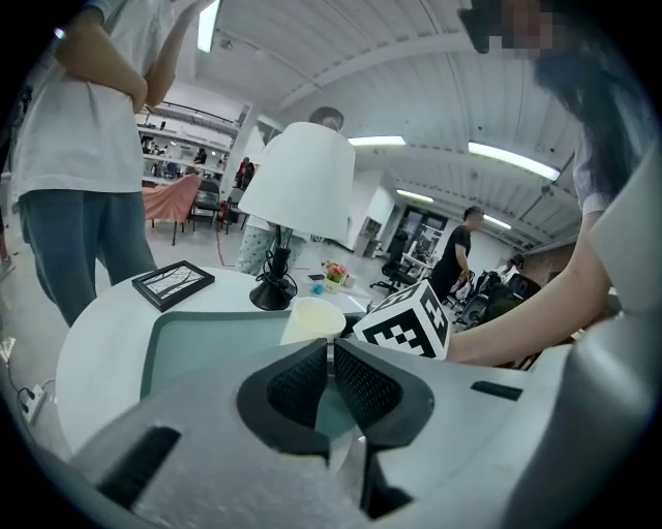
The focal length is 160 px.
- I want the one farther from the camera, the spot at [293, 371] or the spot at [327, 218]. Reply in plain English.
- Given the spot at [293, 371] and the spot at [327, 218], the farther one from the lens is the spot at [327, 218].
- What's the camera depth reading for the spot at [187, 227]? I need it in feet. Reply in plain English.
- The camera's distance to the spot at [187, 227] comes out to 6.4 feet.
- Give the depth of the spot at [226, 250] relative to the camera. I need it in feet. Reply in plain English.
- The camera depth at the spot at [226, 250] is 6.2 feet.
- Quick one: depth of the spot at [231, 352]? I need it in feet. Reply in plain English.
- From the viewpoint of this photo, the spot at [231, 352] is 0.6 feet away.
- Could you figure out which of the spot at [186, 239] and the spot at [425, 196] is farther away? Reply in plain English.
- Depth comparison of the spot at [186, 239] and the spot at [425, 196]: the farther is the spot at [425, 196].
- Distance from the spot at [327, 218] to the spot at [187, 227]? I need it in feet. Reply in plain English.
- The estimated distance from the spot at [327, 218] to the spot at [187, 227] is 9.6 feet.
